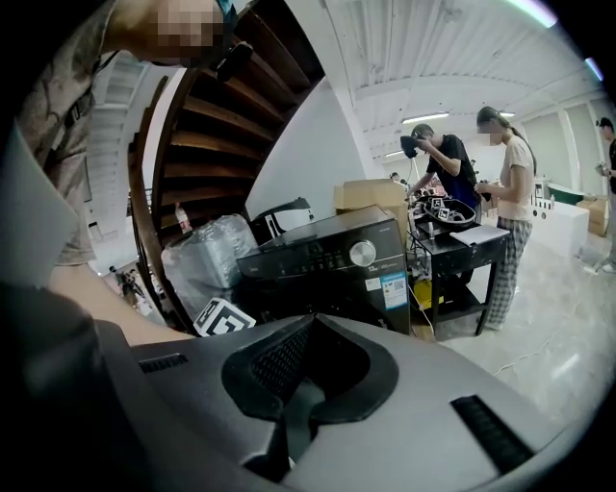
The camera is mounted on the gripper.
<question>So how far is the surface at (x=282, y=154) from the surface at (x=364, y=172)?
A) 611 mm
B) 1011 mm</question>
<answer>B)</answer>
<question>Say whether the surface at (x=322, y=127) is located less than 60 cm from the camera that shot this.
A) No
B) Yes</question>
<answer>A)</answer>
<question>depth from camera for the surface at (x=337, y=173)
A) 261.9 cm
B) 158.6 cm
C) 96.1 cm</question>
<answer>B)</answer>
